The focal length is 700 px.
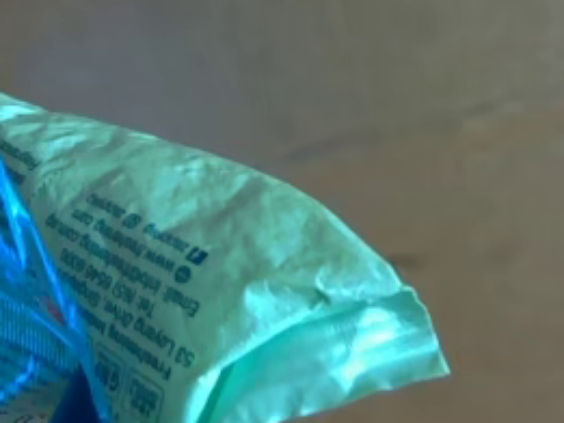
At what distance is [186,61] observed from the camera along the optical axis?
0.713 ft

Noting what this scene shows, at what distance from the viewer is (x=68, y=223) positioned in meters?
0.080

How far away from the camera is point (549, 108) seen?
21.4 centimetres

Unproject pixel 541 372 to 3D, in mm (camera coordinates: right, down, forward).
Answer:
(81, 51, 243)

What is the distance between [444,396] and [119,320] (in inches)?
7.65

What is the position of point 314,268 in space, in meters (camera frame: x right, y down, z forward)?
(0.003, 0.006, 0.080)

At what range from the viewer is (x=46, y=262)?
8.3 centimetres

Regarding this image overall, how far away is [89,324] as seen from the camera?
77 millimetres

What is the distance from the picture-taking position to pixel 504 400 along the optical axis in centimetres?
24.8

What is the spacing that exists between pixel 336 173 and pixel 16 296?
5.67 inches

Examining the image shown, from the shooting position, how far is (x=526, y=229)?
227 mm

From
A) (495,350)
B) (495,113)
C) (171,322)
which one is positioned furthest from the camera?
(495,350)

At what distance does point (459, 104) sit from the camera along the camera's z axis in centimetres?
21.5

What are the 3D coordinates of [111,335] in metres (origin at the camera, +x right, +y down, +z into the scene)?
(-0.018, 0.013, 0.075)

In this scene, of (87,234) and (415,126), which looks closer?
(87,234)

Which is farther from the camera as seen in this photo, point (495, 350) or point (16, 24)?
point (495, 350)

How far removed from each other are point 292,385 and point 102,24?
16.7cm

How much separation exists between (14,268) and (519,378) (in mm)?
196

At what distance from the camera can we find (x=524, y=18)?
20.5 cm

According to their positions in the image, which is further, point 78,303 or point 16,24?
point 16,24

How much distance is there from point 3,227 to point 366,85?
0.147 metres

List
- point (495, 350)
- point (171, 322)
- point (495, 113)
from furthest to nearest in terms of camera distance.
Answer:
point (495, 350)
point (495, 113)
point (171, 322)

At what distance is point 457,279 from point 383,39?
8.0cm
